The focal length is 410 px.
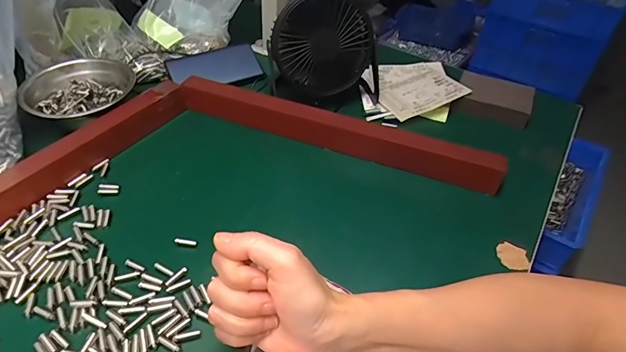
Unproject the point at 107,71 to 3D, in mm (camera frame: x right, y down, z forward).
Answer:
(-264, -135, 522)

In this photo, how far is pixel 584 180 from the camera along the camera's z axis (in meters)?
1.023

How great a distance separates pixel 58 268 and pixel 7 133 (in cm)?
17.2

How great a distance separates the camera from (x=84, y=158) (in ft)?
1.522

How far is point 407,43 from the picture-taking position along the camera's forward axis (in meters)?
1.691

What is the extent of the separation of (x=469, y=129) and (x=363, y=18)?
207 millimetres

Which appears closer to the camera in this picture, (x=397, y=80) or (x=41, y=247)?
(x=41, y=247)

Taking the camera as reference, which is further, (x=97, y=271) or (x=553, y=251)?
(x=553, y=251)

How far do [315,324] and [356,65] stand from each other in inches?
15.83

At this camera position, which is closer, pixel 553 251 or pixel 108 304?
pixel 108 304

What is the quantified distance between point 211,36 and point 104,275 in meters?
0.390

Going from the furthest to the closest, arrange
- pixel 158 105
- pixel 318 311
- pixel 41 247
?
pixel 158 105 > pixel 41 247 > pixel 318 311

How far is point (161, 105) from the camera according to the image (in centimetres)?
50.7

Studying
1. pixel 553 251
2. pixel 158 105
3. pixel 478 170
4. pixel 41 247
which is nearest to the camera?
pixel 41 247

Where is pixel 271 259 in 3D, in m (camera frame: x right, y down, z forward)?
(-0.026, 0.052, 0.250)

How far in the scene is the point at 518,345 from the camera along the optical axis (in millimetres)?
274

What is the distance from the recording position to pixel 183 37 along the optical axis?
1.940 ft

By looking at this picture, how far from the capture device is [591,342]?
0.275m

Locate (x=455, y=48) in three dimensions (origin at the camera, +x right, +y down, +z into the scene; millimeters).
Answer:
(570, -510, 1624)

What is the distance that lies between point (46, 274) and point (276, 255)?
9.40 inches

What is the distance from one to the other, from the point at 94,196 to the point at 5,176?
90mm

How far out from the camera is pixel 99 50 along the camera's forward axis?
1.841 feet

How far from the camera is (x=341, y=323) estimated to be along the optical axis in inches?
10.02
